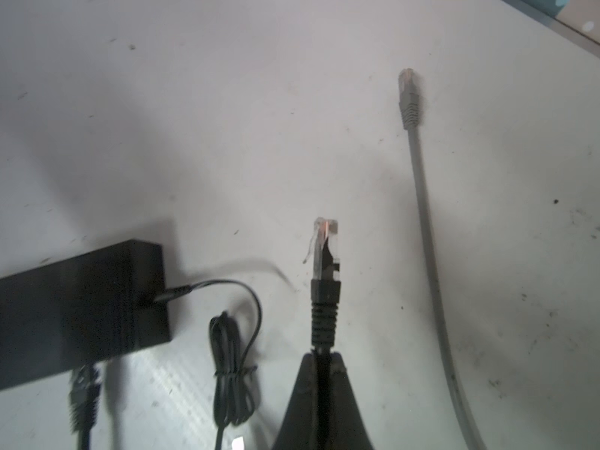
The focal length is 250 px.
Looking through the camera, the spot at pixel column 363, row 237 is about 18.0 centimetres away.
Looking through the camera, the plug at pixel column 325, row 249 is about 9.5 centimetres away.
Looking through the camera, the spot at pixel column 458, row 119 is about 18.9 centimetres away.
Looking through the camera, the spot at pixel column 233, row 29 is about 24.4 centimetres away.
